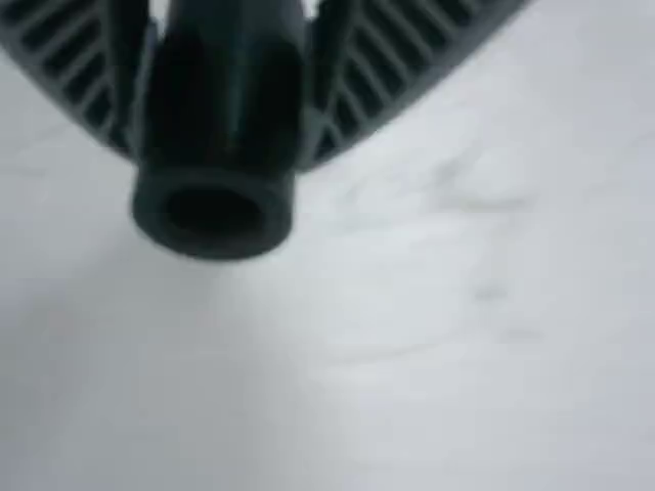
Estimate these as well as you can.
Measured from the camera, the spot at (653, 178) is 0.143 m away.
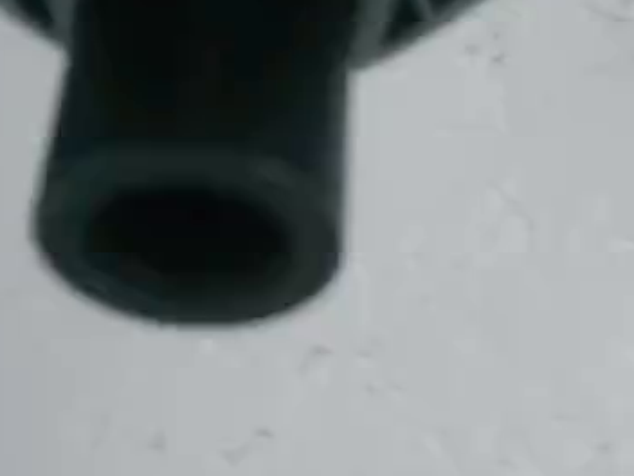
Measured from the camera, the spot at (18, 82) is 0.287 m away.
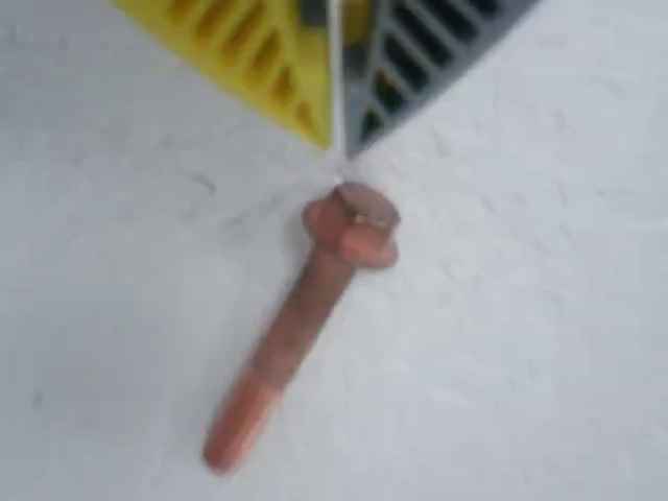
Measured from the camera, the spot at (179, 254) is 0.176 m away.
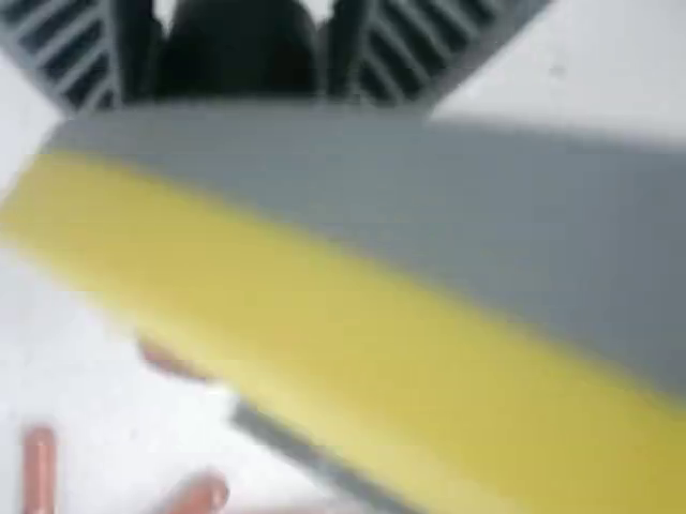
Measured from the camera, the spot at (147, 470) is 0.217 m away.
